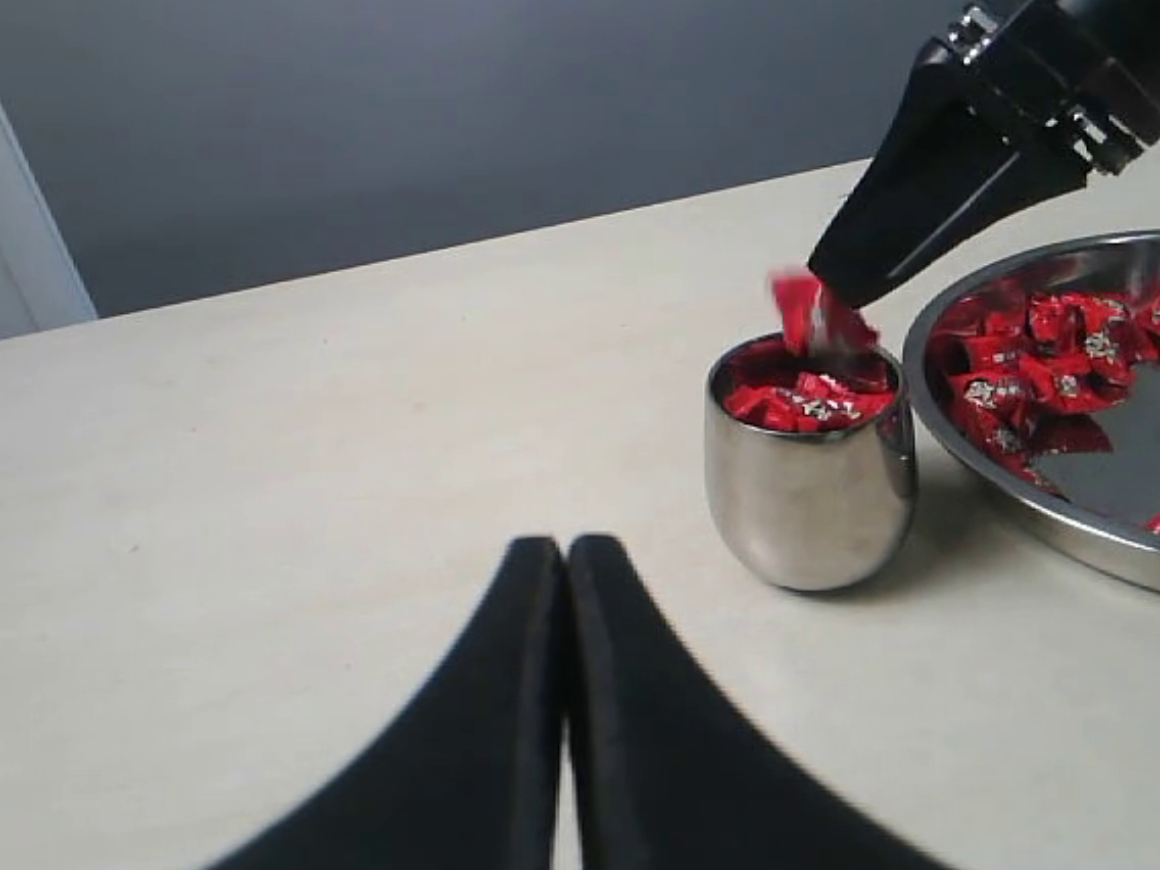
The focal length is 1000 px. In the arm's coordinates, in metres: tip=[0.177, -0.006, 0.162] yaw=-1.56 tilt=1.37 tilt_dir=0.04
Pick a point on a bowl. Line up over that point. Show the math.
Bowl: at (1077, 525)
Where the gripper would land: below the picture
Gap right in the picture ≈ 0.157 m
Gap up in the picture ≈ 0.175 m
Picture right, in the arm's axes = (cos(yaw), sin(yaw)) = (cos(-1.56), sin(-1.56)) = (0.011, -1.000)
Picture up, in the arm's axes = (-sin(yaw), cos(yaw)) = (1.000, 0.011)
Move = gap right × picture right + gap up × picture up = 0.157 × (0.011, -1.000) + 0.175 × (1.000, 0.011) = (0.177, -0.155) m
New position = tip + move = (0.177, -0.006) + (0.177, -0.155) = (0.354, -0.161) m
Distance to move = √(0.177² + (-0.155)²) = 0.235 m
Lined up before moving (within 0.02 m)? 0.235 ≥ 0.02, so no
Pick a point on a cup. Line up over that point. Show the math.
Cup: at (811, 482)
Where the gripper would land: below the picture
Gap right in the picture ≈ 0.070 m
Gap up in the picture ≈ 0.185 m
Picture right, in the arm's axes = (cos(yaw), sin(yaw)) = (cos(-1.56), sin(-1.56)) = (0.011, -1.000)
Picture up, in the arm's axes = (-sin(yaw), cos(yaw)) = (1.000, 0.011)
Move = gap right × picture right + gap up × picture up = 0.070 × (0.011, -1.000) + 0.185 × (1.000, 0.011) = (0.186, -0.068) m
New position = tip + move = (0.177, -0.006) + (0.186, -0.068) = (0.363, -0.074) m
Distance to move = √(0.186² + (-0.068)²) = 0.198 m
Lined up before moving (within 0.02 m)? 0.198 ≥ 0.02, so no
